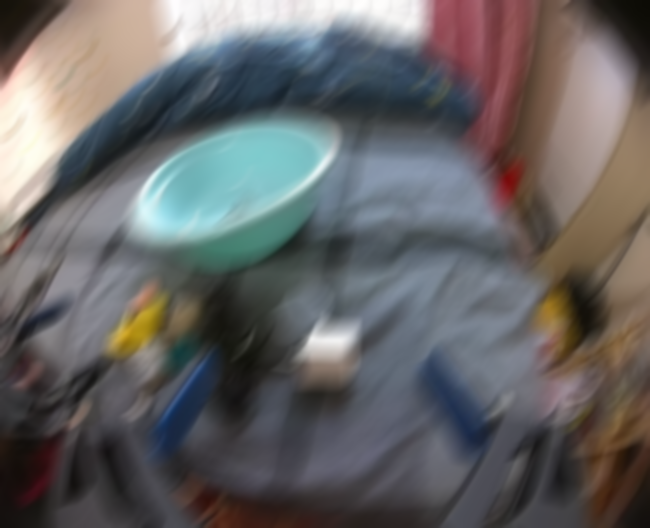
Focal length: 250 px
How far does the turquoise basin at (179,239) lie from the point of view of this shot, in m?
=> Approx. 0.193 metres.
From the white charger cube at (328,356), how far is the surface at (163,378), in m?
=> Approx. 0.177 metres.
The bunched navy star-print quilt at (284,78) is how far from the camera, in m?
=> Approx. 0.462 metres.
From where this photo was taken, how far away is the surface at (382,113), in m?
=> Approx. 0.505 metres.
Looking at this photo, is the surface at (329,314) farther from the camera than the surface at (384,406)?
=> Yep.
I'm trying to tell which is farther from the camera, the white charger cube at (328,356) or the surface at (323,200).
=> The surface at (323,200).
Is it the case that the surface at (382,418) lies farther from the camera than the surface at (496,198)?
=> Nope.
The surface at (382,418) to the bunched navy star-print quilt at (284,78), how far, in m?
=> Approx. 0.696 metres.
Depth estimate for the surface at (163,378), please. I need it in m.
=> Approx. 0.208 metres.
